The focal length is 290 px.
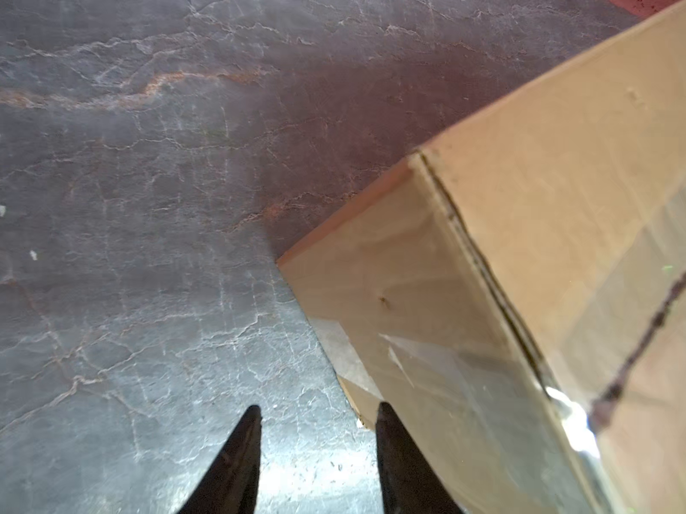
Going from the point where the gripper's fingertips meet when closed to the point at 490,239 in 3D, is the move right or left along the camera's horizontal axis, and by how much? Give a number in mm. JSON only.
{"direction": "right", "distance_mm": 40}

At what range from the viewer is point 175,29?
200mm

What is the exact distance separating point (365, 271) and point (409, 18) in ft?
0.988

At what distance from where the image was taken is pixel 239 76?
21.5 cm

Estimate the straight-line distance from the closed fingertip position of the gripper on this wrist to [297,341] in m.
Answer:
0.116

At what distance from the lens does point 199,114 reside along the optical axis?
20.0cm

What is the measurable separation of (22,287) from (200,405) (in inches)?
4.70

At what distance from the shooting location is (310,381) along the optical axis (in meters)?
0.207

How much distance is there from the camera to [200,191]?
0.634 feet

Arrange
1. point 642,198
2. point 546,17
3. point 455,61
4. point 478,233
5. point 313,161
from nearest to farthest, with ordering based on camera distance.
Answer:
point 478,233, point 642,198, point 313,161, point 455,61, point 546,17

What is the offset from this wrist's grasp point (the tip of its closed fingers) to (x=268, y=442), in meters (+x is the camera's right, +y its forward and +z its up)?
(-0.042, 0.097, -0.066)

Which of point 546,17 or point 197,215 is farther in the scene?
point 546,17

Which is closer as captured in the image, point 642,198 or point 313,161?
point 642,198

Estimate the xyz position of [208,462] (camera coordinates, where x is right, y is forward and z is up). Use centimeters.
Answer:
(-8.5, 17.5, -12.1)

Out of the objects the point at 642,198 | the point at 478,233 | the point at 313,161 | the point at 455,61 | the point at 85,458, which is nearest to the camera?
the point at 478,233

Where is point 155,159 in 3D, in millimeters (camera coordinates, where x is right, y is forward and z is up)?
(-127, 184, 62)

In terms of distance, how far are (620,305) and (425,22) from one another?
12.69 inches

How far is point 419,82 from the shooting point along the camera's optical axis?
0.940 ft

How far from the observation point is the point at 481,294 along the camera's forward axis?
0.065 meters

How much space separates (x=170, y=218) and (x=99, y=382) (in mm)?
100

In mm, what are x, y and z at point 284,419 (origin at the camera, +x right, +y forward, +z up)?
(-41, 197, -105)

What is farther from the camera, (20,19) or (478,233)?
(20,19)

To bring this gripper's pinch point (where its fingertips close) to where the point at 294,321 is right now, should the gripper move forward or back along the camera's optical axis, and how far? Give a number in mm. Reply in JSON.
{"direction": "forward", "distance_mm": 114}

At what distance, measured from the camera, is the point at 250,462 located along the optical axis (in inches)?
3.03

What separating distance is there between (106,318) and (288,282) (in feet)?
0.372

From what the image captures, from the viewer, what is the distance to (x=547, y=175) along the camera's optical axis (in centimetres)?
7.5

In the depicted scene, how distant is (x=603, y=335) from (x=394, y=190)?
2.31 inches
